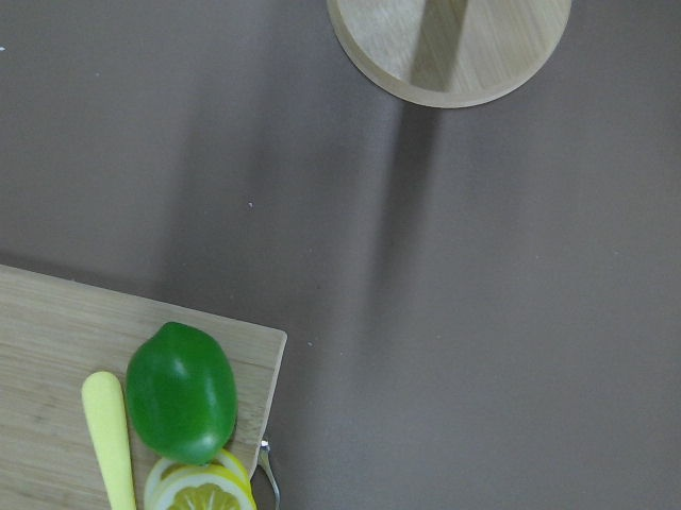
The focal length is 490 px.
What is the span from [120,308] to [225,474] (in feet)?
0.36

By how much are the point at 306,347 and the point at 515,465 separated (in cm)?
14.5

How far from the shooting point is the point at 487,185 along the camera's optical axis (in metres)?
0.30

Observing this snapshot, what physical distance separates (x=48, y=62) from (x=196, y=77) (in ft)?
0.30

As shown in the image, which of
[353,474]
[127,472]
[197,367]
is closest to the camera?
[197,367]

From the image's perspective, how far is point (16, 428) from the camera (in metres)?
0.28

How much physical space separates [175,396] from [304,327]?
88 millimetres

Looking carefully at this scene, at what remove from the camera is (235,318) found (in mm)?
299

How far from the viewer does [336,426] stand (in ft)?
0.98

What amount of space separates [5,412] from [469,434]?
270 millimetres

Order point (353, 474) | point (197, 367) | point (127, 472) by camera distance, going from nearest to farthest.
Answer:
1. point (197, 367)
2. point (127, 472)
3. point (353, 474)

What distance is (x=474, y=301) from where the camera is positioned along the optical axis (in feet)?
0.99

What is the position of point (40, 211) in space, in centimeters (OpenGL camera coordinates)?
(-18.4, 2.5, -30.0)

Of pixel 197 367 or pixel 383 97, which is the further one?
pixel 383 97

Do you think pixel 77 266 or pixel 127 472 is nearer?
pixel 127 472

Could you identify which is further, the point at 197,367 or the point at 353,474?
the point at 353,474

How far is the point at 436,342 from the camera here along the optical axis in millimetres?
300

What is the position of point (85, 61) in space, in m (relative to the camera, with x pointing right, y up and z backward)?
(-0.159, 0.119, -0.304)

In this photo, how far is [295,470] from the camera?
296 millimetres

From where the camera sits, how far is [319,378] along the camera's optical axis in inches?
11.75

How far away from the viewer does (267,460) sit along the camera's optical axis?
11.51 inches

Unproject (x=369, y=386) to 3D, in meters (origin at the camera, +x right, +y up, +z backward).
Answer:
(0.017, -0.081, -0.299)

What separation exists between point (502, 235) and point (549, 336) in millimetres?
68
